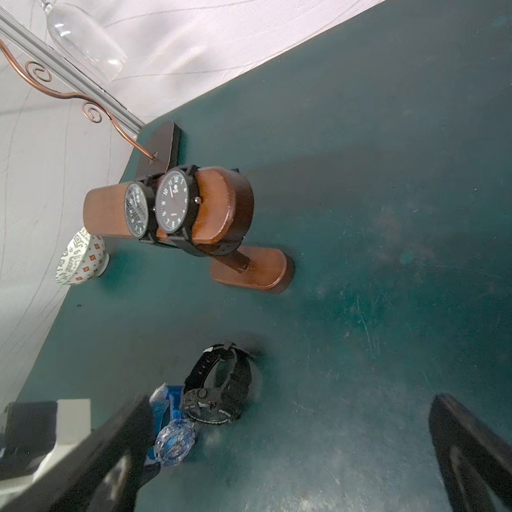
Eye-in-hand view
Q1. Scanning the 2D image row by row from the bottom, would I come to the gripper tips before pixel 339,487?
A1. No.

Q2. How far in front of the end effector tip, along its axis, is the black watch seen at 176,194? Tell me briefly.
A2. 125 millimetres from the fingertips.

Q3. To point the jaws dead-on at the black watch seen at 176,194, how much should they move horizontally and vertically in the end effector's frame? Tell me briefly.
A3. Approximately 76 millimetres to the left and 33 millimetres up.

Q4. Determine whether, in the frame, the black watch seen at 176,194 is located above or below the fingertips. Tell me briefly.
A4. The black watch seen at 176,194 appears above the fingertips in the frame.

